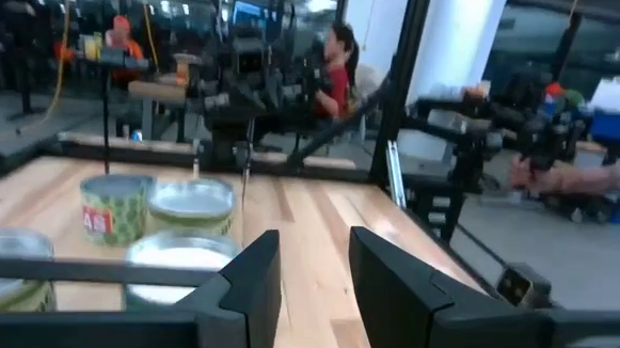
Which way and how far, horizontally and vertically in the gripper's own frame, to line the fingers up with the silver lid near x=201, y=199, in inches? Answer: 2.9 in to the left; 1.9 in down
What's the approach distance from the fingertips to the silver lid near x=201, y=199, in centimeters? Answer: approximately 15.2 cm
